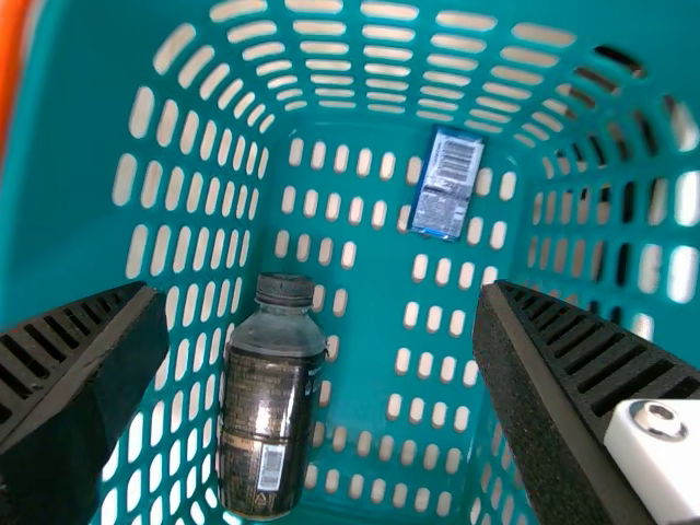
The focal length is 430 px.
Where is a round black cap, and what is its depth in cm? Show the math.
Pixel: (278, 289)
Opposite edges: (256, 287), (313, 292)
Size in the image = sqrt((313 - 256)^2 + (292 - 287)^2) = 57 px
Actual size ≈ 3.9 cm
Distance = focal length * actual size / size in the image = 430 * 3.9 / 57 = 29.4 cm
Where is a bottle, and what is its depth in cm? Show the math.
Pixel: (278, 345)
Opposite edges: (225, 393), (314, 400)
Size in the image = sqrt((314 - 225)^2 + (400 - 393)^2) = 89 px
Actual size ≈ 5.9 cm
Distance = focal length * actual size / size in the image = 430 * 5.9 / 89 = 28.5 cm
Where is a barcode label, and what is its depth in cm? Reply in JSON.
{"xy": [273, 453], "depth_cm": 27.9}
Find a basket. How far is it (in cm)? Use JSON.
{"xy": [200, 144], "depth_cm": 23.3}
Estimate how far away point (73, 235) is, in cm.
16.1
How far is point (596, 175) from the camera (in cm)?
23.1
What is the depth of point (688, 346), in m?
0.160
